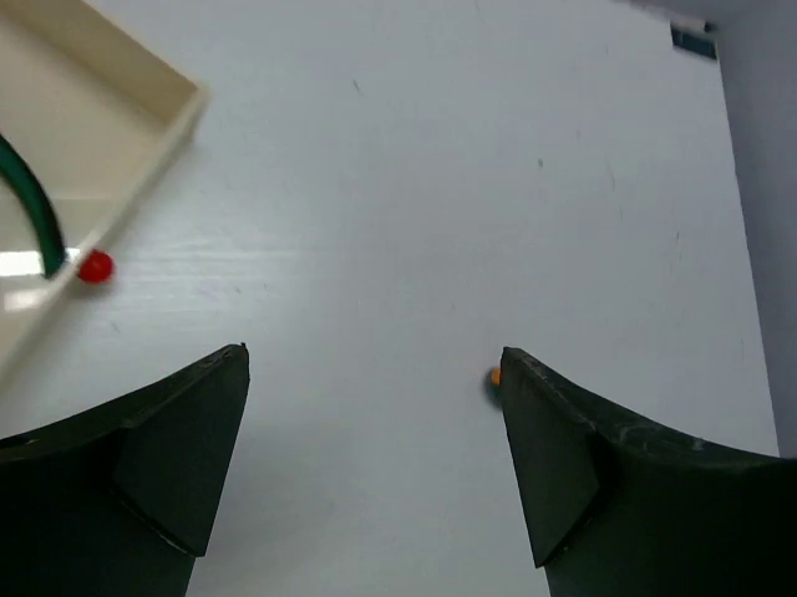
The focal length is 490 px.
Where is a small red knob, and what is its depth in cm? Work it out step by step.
Location: (95, 270)
Edges: (90, 283), (105, 253)
Size in the image = √((105 − 90)² + (283 − 253)²) = 34 px
Real size ≈ 1.8 cm
Depth = focal length × real size ÷ size in the image = 490 × 1.8 ÷ 34 = 25.9 cm
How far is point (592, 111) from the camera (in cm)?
54.2
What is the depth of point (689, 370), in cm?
58.0
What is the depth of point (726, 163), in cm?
67.5
